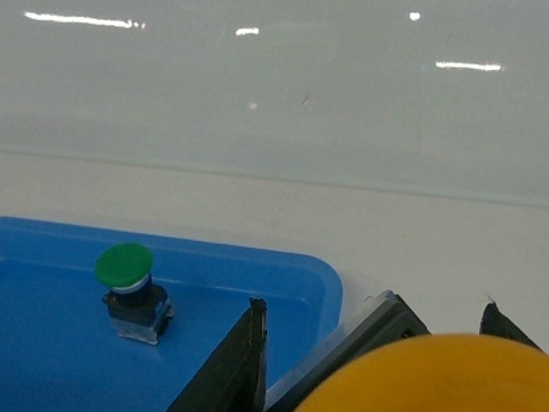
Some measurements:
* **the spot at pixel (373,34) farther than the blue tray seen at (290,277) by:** 76 mm
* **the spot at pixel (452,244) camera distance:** 475 mm
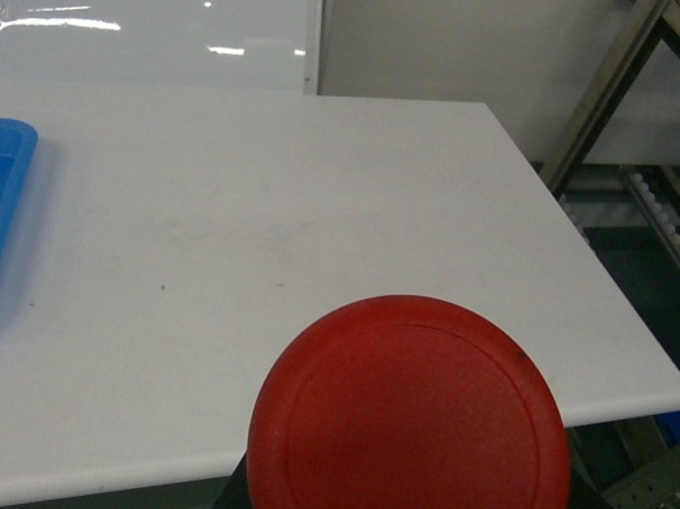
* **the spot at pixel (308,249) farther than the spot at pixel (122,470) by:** 172 mm
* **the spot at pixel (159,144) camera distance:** 586 mm
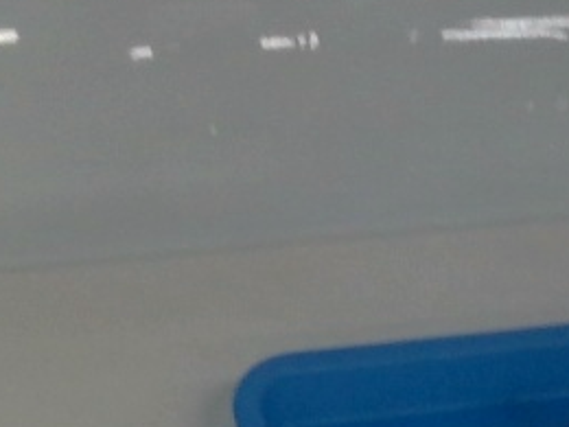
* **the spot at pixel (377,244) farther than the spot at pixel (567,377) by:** 104 mm
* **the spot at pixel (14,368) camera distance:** 472 mm
